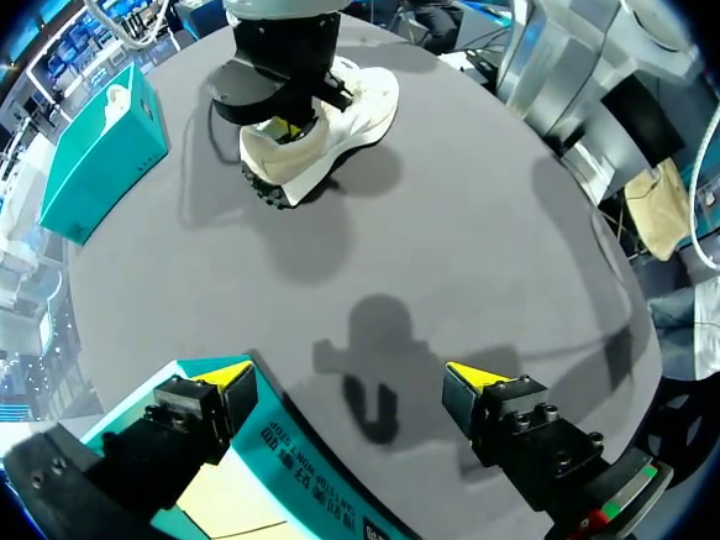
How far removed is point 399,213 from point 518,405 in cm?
28.9

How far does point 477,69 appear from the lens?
72.6 cm

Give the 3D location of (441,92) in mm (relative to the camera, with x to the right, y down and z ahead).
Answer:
(154, -340, 397)

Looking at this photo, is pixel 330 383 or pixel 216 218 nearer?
pixel 330 383

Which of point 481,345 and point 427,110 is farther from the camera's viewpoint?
point 427,110

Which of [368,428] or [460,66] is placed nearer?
[368,428]

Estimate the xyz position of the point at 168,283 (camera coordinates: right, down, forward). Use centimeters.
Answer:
(-27.5, 1.8, 30.2)

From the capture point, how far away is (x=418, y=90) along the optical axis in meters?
0.395

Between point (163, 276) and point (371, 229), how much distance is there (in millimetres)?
308

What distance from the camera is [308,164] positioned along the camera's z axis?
0.297 metres

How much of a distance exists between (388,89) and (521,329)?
1.268 feet

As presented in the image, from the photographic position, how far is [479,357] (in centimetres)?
28.2

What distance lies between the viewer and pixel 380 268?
30.9 centimetres

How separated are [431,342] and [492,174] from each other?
268 millimetres

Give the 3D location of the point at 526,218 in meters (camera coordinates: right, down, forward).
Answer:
(0.250, -0.079, 0.330)

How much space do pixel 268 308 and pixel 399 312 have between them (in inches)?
6.08

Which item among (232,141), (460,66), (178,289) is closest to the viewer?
(178,289)

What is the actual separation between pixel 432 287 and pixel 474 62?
1.032m

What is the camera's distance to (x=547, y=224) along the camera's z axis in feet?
1.079

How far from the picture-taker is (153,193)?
342mm

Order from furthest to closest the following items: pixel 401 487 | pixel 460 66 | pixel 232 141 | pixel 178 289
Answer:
pixel 460 66, pixel 232 141, pixel 178 289, pixel 401 487

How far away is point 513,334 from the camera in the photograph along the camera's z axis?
0.288 metres

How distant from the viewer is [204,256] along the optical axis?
12.29 inches
